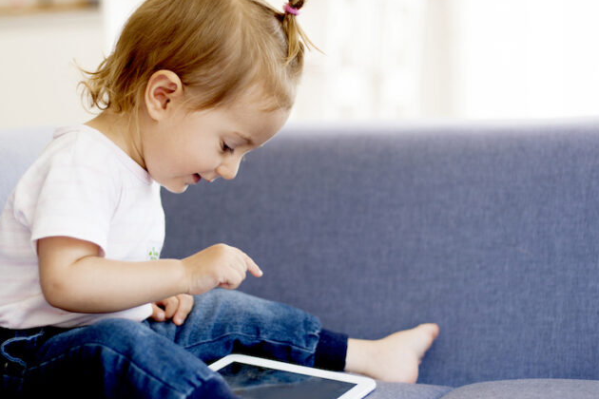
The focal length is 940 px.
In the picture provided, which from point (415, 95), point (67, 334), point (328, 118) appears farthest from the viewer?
point (415, 95)

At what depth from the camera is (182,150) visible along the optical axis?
1.27 meters

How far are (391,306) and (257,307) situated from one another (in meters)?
0.24

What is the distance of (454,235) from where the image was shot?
5.07ft

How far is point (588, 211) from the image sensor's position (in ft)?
4.88

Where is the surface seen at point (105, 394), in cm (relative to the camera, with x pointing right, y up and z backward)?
(-22, -23, -107)

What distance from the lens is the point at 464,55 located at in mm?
4441

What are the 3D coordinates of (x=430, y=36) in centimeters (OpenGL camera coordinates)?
(66, 83, -483)

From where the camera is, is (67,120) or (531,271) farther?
(67,120)

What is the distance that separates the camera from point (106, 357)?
1078mm

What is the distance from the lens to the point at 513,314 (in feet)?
4.92

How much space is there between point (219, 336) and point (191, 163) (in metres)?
0.30

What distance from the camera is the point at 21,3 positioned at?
17.0 ft

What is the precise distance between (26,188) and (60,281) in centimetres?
16

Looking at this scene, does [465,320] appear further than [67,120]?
No

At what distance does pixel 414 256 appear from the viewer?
5.11 feet

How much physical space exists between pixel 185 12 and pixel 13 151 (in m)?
0.48

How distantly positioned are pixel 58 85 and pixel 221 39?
2874 millimetres

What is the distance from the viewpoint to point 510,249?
4.97 ft

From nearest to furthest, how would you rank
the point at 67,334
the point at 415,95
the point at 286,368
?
the point at 67,334, the point at 286,368, the point at 415,95

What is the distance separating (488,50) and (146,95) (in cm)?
336

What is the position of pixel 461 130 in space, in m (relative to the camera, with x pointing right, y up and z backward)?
(0.27, 0.12, -1.61)

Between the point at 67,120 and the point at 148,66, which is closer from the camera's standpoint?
the point at 148,66
